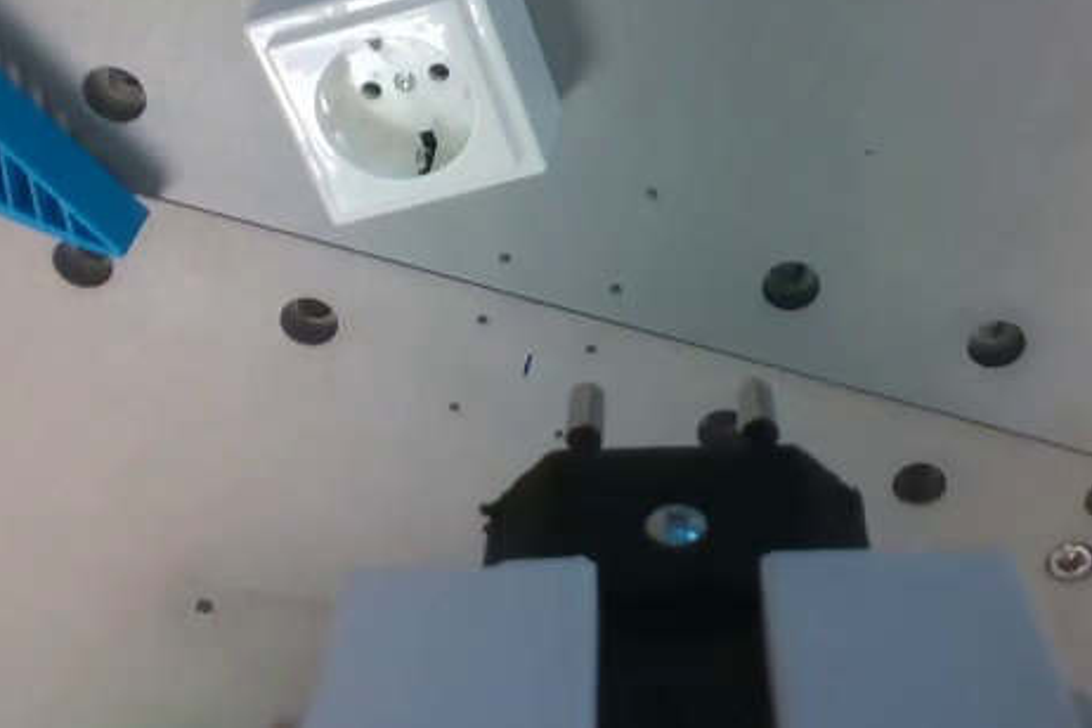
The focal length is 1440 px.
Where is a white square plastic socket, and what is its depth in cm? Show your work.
Pixel: (393, 39)
Endpoints: (280, 102), (533, 32)
Span in pixels = √((533 - 280)² + (102 - 32)²) = 263 px
True span ≈ 7.0 cm
Depth = focal length × true span / span in pixels = 1440 × 7.0 / 263 = 38.3 cm
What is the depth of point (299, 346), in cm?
46.1
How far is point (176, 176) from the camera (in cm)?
43.3
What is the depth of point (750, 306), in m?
0.453
